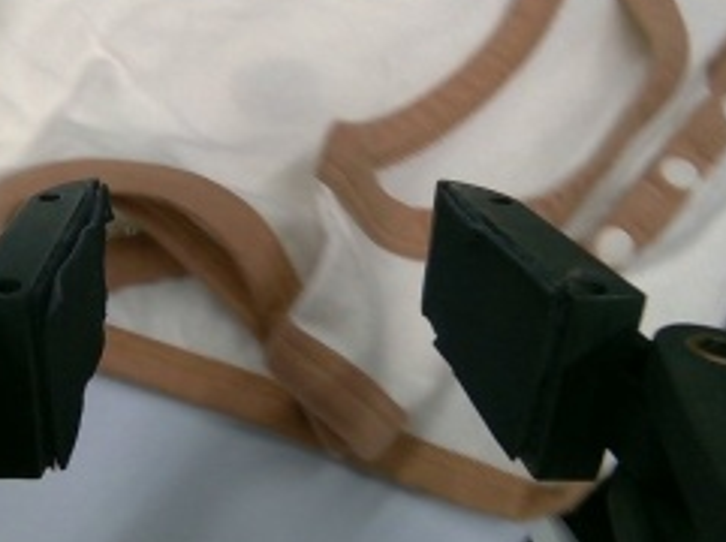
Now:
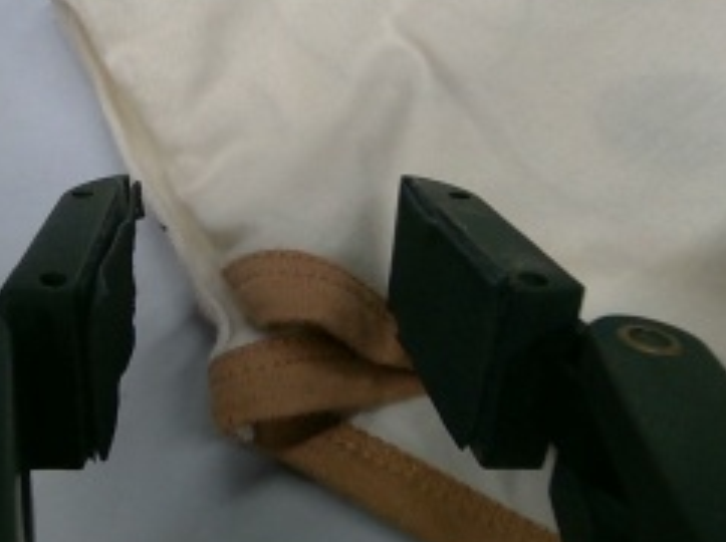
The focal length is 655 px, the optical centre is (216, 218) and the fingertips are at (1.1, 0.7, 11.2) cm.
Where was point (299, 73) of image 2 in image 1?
[31, 82]
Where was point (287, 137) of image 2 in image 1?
[26, 127]
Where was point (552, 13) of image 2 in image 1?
[203, 25]
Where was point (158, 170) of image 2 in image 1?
out of view
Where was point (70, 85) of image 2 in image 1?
out of view
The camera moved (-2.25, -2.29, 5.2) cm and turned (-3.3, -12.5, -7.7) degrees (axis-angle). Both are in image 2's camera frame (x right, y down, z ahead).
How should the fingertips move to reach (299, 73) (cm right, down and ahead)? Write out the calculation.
Match in image 1: (31, 82)
Lens distortion: small
Corrected for the turn = (31, 82) rotated by (3.3, 12.5, 7.7) degrees = (198, 34)
Parallax in x = 198 - 299 = -101 px
Pixels from centre = 198 - 216 = -18 px
Depth = (focal length * move right - pixels from centre * move ahead) / parallax = (655 * (-2.25) - (-18) * 5.2) / (-101) = (-1473.75 - (-93.6)) / (-101) = -1380.15 / (-101) = 13.7 cm
Right of the camera = (x - centre x) * depth / focal length = (299 - 216) * 13.7 / 655 = 1.7 cm
Down from the camera = (y - centre y) * depth / focal length = (73 - 218) * 13.7 / 655 = -3.0 cm
Offset = (right, down, depth) - fingertips = (1.7, -3.0, 13.7) - (1.1, 0.7, 11.2) = (0.6, -3.7, 2.5) cm
Between the fingers? no
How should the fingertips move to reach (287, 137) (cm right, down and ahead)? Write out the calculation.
Match in image 1: (26, 127)
Lens distortion: small
Corrected for the turn = (26, 127) rotated by (3.3, 12.5, 7.7) degrees = (188, 77)
Parallax in x = 188 - 287 = -99 px
Pixels from centre = 188 - 216 = -28 px
Depth = (focal length * move right - pixels from centre * move ahead) / parallax = (655 * (-2.25) - (-28) * 5.2) / (-99) = (-1473.75 - (-145.6)) / (-99) = -1328.15 / (-99) = 13.4 cm
Right of the camera = (x - centre x) * depth / focal length = (287 - 216) * 13.4 / 655 = 1.5 cm
Down from the camera = (y - centre y) * depth / focal length = (137 - 218) * 13.4 / 655 = -1.7 cm
Offset = (right, down, depth) - fingertips = (1.5, -1.7, 13.4) - (1.1, 0.7, 11.2) = (0.4, -2.4, 2.2) cm
Between the fingers? no
